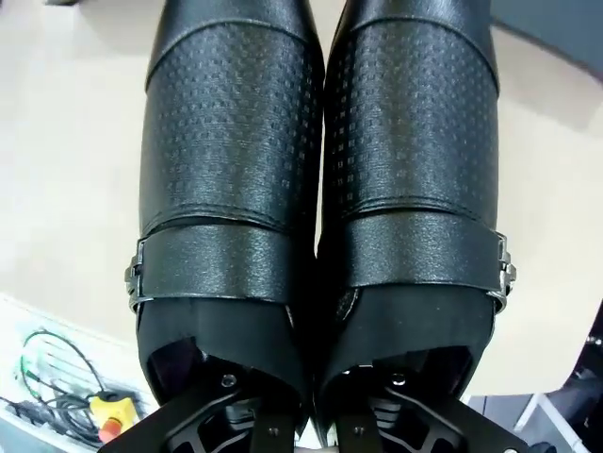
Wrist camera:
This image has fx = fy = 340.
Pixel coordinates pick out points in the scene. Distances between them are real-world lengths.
Query: distance between the point at (483, 275) and the point at (542, 113)? Answer in a sentence.
Result: As the crow flies, the point at (483, 275) to the point at (542, 113) is 0.289 m.
Query: distance between the point at (47, 311) and the point at (34, 393)? Answer in a sentence.
Result: As the crow flies, the point at (47, 311) to the point at (34, 393) is 0.367 m.
Query: distance between the point at (486, 56) and the point at (83, 271)? Answer in a sentence.
Result: As the crow flies, the point at (486, 56) to the point at (83, 271) is 0.413 m.
Query: Estimate how far from the lens the point at (34, 393) is. Answer in a sentence.
Result: The point at (34, 393) is at a depth of 0.508 m.
Query: Compute the depth of the point at (486, 56) in camera coordinates. Answer in a sentence.
Result: The distance from the camera to the point at (486, 56) is 0.115 m.
Query: Am I right that the point at (542, 113) is closer to the camera than the point at (483, 275), or not?
Result: no
Query: quick check: the point at (47, 311) or the point at (556, 117) closer to cam? Answer in a sentence.
Result: Of the point at (47, 311) and the point at (556, 117), the one in front from the camera's view is the point at (556, 117).
Query: In this picture, how far from the camera is the point at (83, 271)? Answer in a sentence.
Result: In camera coordinates, the point at (83, 271) has a depth of 0.337 m.
